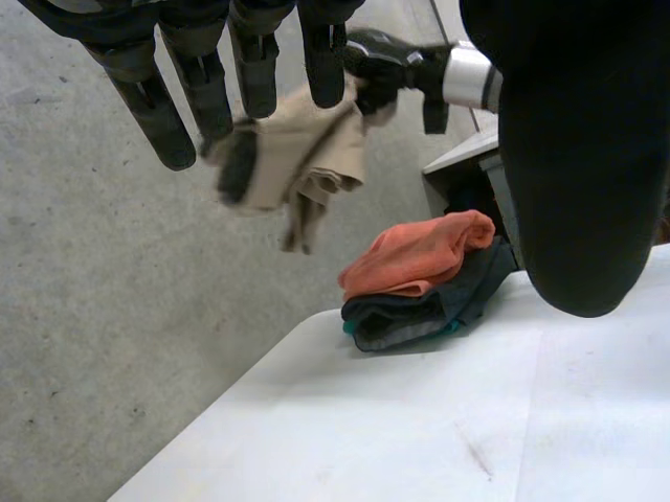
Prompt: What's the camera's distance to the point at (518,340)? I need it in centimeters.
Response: Roughly 50.5 cm.

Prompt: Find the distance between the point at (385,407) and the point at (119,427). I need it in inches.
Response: Straight line: 15.9 in.

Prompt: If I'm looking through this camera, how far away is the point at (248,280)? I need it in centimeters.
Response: Maybe 86.1 cm.

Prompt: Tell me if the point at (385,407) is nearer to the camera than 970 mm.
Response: Yes

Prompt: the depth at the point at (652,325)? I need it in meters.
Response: It's 0.426 m away.

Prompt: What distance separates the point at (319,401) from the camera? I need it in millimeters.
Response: Around 570 mm.

